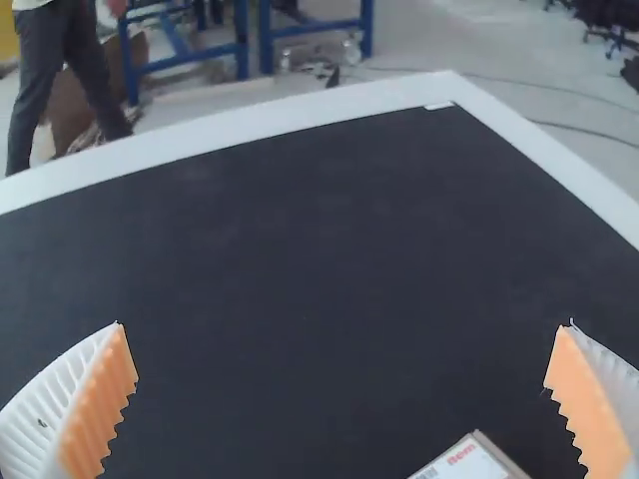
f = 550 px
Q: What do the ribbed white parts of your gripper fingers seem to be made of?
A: Flexible plastic or rubber
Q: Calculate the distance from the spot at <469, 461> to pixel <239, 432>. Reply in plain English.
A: Straight line: 224 millimeters.
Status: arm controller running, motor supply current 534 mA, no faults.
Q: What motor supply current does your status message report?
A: 534 mA
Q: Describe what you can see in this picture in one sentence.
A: Two white and orange gripper fingers are spread over a dark surface with a white border, with part of a box-like item with red lettering at the bottom edge and a person's legs and blue metal frames in the background.
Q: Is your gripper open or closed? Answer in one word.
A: Open
